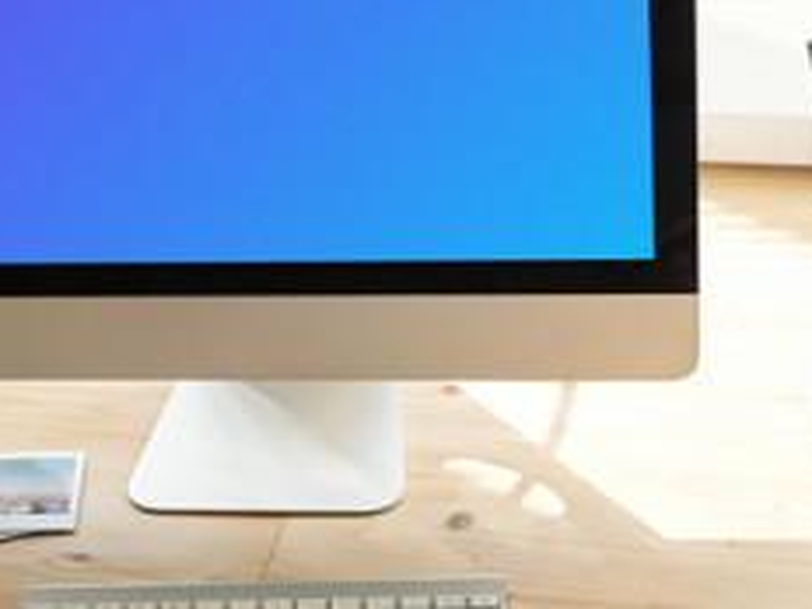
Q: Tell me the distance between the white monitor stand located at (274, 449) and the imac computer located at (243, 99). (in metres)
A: ~0.229 metres
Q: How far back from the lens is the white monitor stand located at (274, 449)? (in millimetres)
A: ~1926 millimetres
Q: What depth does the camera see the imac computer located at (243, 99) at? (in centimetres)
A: ~183.2 centimetres
